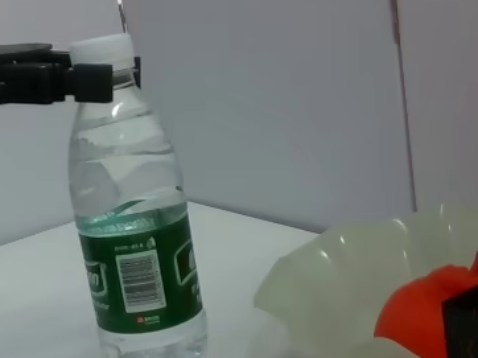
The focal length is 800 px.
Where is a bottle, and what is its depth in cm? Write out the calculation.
Position in the image: (127, 194)
Opposite edges: (76, 217), (183, 196)
Size in the image = √((183 - 76)² + (217 - 196)²) = 109 px
Physical size ≈ 6.0 cm
Depth = focal length × physical size / size in the image = 800 × 6.0 / 109 = 44.0 cm
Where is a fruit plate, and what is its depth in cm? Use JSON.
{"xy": [329, 289], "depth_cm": 51.8}
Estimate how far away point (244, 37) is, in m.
0.74
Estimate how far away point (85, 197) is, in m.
0.43
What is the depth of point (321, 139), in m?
0.69
